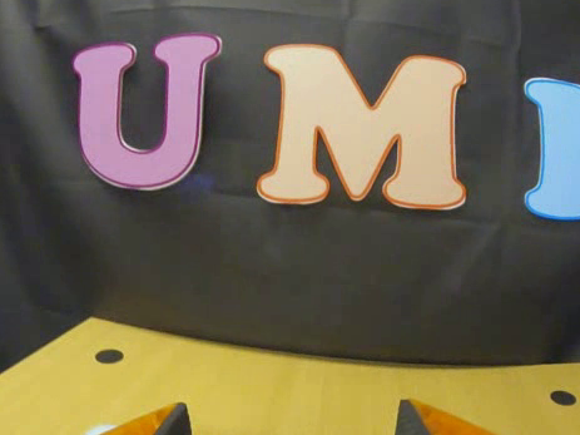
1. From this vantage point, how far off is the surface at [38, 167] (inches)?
27.5 in.
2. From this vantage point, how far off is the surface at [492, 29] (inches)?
22.3 in.
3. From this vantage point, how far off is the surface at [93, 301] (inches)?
29.4 in.
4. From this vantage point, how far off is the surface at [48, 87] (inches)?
26.1 in.
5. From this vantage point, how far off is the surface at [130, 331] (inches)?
28.8 in.
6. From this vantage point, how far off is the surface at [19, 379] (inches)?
19.8 in.
